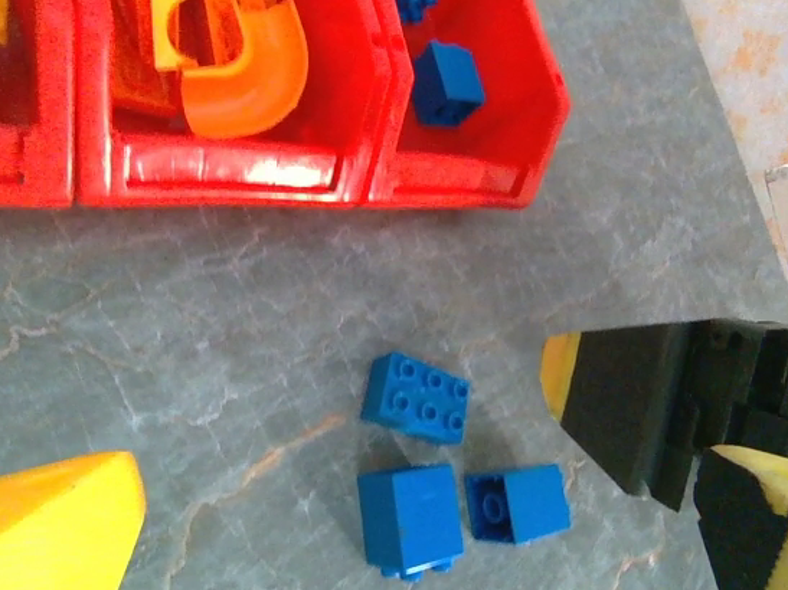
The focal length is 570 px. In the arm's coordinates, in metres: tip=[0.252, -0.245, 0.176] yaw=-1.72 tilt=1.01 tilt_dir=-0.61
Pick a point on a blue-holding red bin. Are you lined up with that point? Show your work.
Blue-holding red bin: pixel (451, 179)
Where the gripper would land if lowered straight down: (174, 500)
Gap right in the image ≈ 0.107 m
Gap up in the image ≈ 0.160 m
Image right, in the arm's axes = (cos(yaw), sin(yaw)) = (cos(-1.72), sin(-1.72)) = (-0.149, -0.989)
Image up, in the arm's axes = (-sin(yaw), cos(yaw)) = (0.989, -0.149)
Move = gap right × image right + gap up × image up = 0.107 × (-0.149, -0.989) + 0.160 × (0.989, -0.149) = (0.142, -0.130) m
Target = tip + move = (0.252, -0.245) + (0.142, -0.130) = (0.394, -0.375) m
Length of the move = √(0.142² + (-0.130)²) = 0.193 m
Lined up (within 0.02 m)? 0.193 ≥ 0.02, so no
